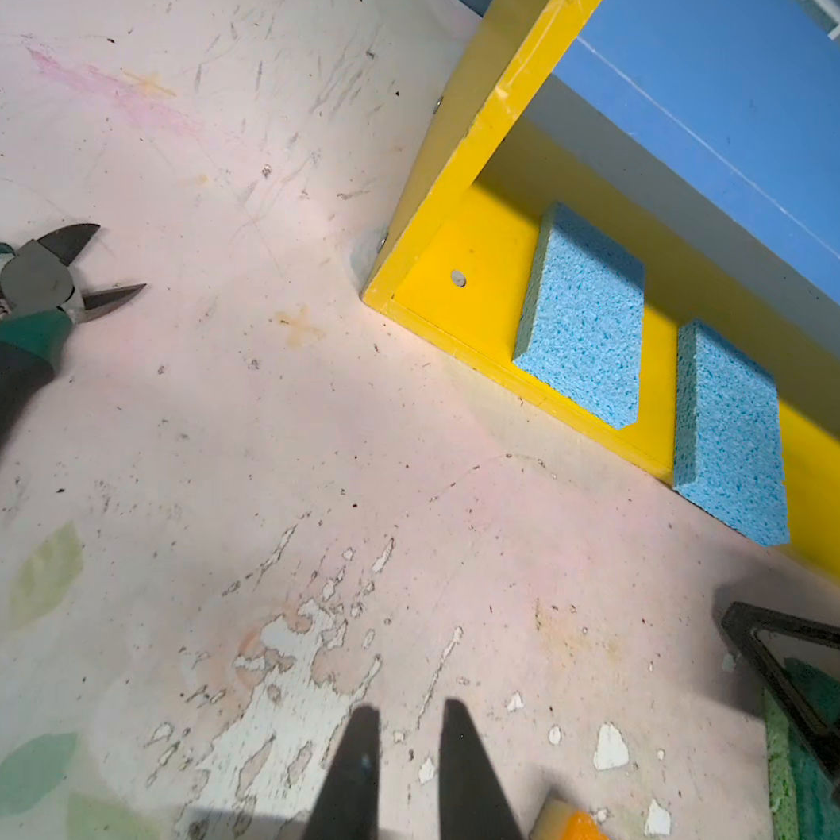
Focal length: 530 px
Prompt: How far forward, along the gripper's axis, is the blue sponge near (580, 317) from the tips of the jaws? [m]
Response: That'd be 0.232 m.

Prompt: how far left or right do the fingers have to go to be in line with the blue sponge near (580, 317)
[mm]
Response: Roughly 104 mm right for the blue sponge near (580, 317).

